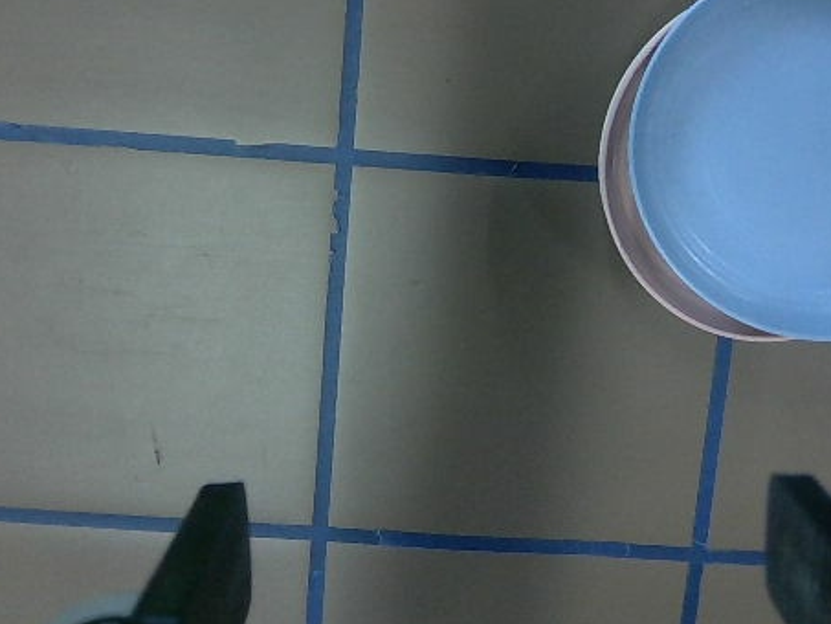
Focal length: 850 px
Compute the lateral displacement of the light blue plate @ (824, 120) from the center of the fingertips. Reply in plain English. Something like 19.7 cm to the right.
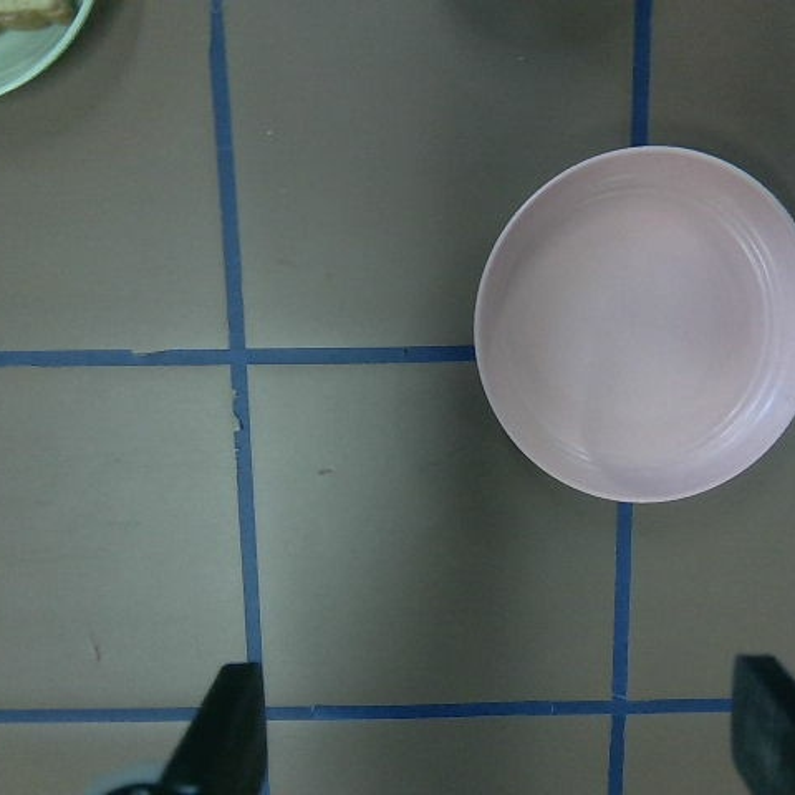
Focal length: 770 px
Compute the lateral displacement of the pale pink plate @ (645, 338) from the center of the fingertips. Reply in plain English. Something like 11.4 cm to the right.
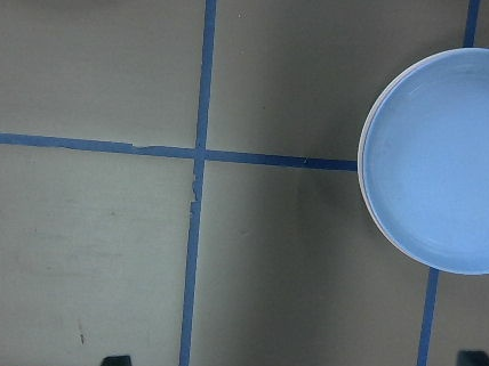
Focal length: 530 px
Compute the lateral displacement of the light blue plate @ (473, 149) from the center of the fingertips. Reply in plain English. Something like 19.9 cm to the right.
